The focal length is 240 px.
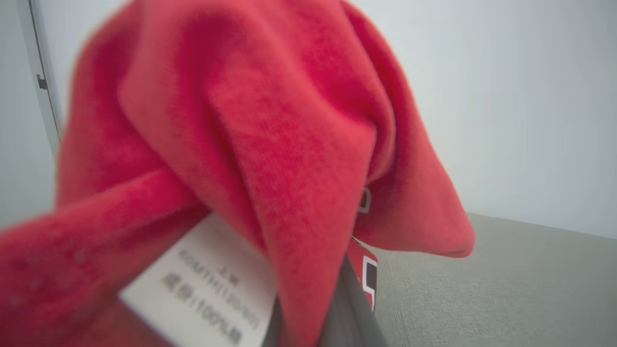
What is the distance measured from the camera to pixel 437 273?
0.32m

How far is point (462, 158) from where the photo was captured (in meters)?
0.54

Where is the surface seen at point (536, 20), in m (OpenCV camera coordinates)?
(0.432, -0.325, 0.404)

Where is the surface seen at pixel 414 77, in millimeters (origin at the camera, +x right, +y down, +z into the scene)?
(218, -238, 478)

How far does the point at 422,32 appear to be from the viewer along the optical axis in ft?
1.45

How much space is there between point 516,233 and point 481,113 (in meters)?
0.26

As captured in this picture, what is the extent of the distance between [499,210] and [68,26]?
1.17 m

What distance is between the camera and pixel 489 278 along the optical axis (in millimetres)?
310

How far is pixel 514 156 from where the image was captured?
20.34 inches

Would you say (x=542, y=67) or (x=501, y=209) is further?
(x=501, y=209)

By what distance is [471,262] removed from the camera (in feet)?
1.11

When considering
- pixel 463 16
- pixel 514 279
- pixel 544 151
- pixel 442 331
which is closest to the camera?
pixel 442 331

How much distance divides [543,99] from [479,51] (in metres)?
0.18

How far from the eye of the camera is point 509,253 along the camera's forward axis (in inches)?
14.29

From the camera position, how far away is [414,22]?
1.435ft

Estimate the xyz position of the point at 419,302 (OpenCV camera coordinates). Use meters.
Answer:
(0.137, 0.141, 0.286)

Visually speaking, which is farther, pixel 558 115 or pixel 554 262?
pixel 558 115

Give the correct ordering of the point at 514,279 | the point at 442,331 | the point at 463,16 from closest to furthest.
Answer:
the point at 442,331 → the point at 514,279 → the point at 463,16

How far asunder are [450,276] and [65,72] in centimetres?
97.0

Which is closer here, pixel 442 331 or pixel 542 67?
pixel 442 331

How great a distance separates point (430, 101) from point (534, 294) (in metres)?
0.39

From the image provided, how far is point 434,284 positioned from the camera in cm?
30.5

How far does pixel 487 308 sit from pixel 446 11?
511 millimetres
